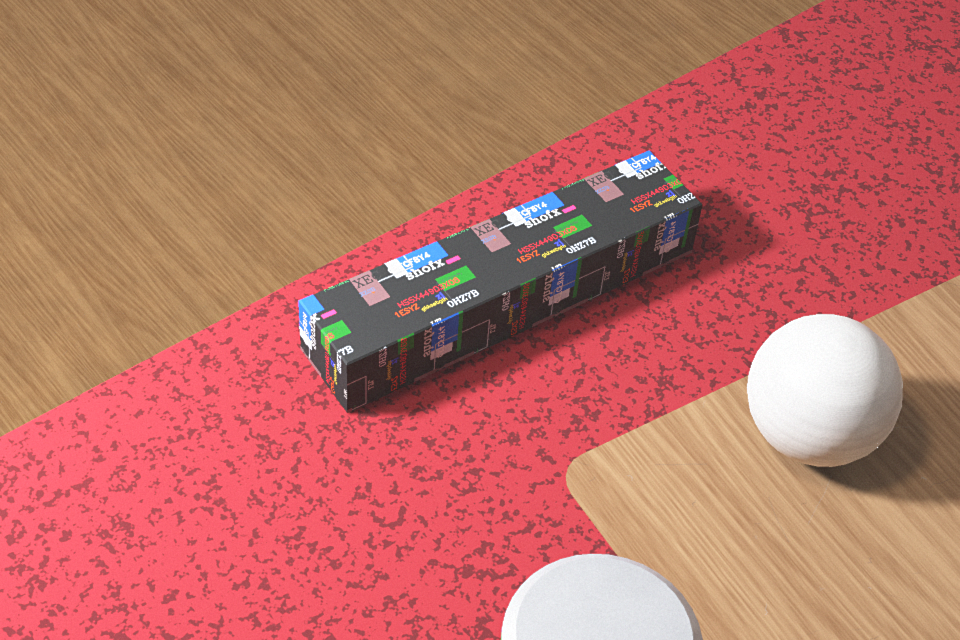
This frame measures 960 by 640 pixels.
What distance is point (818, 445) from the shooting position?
2.253 ft

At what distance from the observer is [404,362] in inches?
28.62

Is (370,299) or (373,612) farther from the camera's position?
(370,299)

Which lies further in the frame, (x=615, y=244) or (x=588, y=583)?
(x=615, y=244)

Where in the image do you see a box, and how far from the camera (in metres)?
[496, 279], 0.739 metres

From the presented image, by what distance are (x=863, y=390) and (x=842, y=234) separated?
0.162 m

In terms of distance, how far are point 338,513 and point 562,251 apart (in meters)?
0.162

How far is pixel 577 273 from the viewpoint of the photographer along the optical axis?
0.758 meters

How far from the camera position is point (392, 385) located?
2.409 feet

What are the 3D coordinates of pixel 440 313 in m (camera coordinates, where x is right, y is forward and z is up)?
(-0.018, 0.724, 0.003)

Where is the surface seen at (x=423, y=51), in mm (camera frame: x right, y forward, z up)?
(-80, 2307, 382)

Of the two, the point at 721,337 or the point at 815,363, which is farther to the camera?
the point at 721,337

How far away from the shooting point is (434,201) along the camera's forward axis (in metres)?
2.115

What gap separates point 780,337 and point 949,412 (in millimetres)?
106

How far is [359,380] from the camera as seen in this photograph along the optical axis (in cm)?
71.7

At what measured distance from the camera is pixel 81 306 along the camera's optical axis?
1966mm

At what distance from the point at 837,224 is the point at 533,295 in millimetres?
179

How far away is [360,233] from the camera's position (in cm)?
207.0
